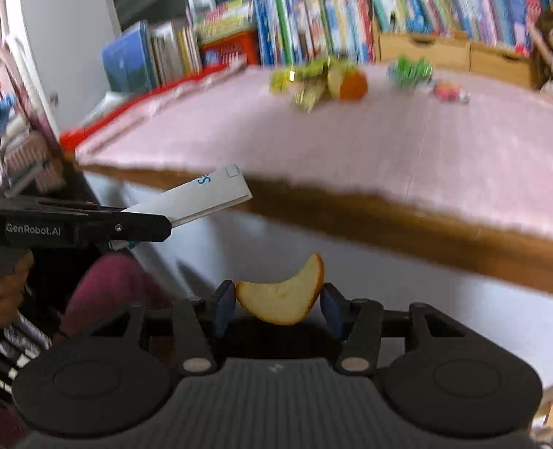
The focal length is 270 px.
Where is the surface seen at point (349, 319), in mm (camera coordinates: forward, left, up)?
(90, -26, -34)

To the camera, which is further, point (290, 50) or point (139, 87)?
point (290, 50)

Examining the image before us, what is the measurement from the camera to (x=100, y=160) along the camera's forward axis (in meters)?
0.39

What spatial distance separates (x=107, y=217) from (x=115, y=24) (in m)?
0.92

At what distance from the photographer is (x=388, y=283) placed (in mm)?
281

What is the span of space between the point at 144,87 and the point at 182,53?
0.21 meters

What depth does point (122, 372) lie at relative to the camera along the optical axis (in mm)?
48

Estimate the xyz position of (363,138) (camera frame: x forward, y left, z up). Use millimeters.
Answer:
(238, -83, 81)

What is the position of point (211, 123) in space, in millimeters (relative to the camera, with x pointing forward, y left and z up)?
(363, 93, 145)

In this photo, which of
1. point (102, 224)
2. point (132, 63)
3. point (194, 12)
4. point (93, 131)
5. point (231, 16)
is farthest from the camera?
point (194, 12)

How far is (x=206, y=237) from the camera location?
0.46 m

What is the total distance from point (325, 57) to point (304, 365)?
0.46 metres

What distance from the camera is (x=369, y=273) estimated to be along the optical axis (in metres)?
0.29

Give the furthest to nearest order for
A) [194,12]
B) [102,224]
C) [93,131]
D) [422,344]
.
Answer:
[194,12]
[93,131]
[102,224]
[422,344]

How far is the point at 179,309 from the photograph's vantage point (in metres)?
0.08

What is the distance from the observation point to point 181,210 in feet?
0.63

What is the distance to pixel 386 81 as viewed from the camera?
1.315 ft

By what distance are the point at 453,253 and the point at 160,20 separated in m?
1.19

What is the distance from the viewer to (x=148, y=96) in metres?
0.56

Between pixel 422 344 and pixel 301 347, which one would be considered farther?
pixel 301 347

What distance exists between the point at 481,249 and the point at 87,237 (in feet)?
0.83

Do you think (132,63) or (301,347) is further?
(132,63)

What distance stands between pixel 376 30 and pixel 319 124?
1.723 feet
